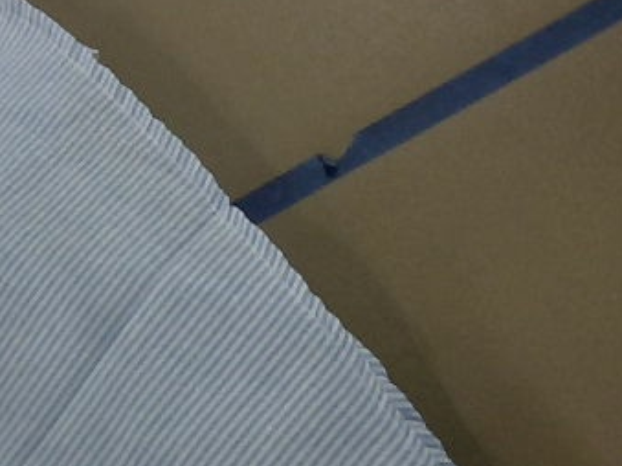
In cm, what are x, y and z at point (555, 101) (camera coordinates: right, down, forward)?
(6.9, -3.7, 24.8)

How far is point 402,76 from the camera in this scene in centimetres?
25.4

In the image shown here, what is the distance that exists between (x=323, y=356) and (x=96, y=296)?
0.216ft

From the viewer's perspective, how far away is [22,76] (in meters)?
0.261

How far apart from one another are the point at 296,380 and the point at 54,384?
0.222ft

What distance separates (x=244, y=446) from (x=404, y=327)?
0.055 metres

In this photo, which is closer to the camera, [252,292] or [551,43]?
[252,292]

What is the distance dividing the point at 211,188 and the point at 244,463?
77 mm

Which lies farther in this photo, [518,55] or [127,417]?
[518,55]

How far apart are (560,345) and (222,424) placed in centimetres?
9.2

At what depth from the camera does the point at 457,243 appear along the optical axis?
242 mm

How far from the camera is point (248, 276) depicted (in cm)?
23.3

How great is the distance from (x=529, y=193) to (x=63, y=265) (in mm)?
132

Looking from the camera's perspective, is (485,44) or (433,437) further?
(485,44)

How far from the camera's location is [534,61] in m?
0.252

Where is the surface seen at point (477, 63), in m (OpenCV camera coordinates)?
(0.048, -0.050, 0.253)

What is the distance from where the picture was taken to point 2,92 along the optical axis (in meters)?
0.260

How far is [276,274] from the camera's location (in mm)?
233

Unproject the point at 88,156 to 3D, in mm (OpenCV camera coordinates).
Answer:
(-67, -23, 252)

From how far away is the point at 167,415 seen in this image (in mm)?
229

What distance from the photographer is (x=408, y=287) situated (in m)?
0.242
